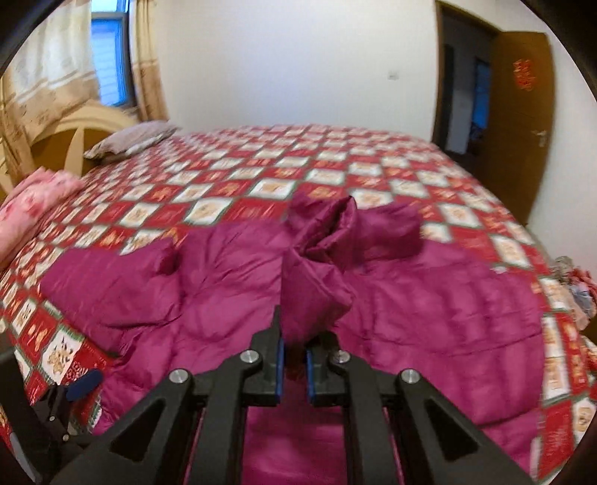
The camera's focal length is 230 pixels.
What depth does the camera see the spot at pixel (249, 64) at in centimetres? Answer: approx. 145.1 centimeters
Is the spot at pixel (262, 271) out past 43 centimeters from the camera? Answer: no
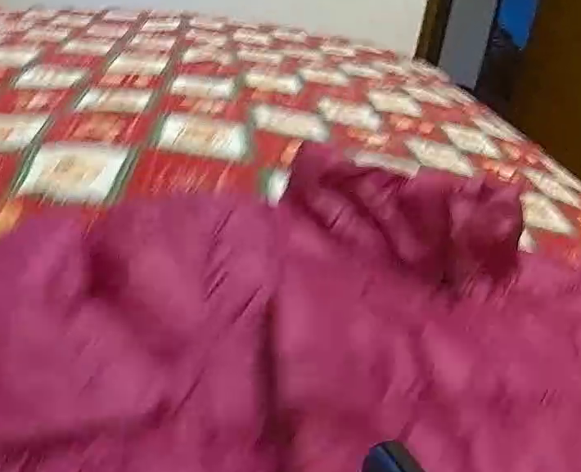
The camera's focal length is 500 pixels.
What depth does the camera see the spot at pixel (546, 97) at in centimetres? Answer: approx. 236.2 centimeters
Is the spot at pixel (330, 315) out past 20 centimeters from the camera? Answer: yes
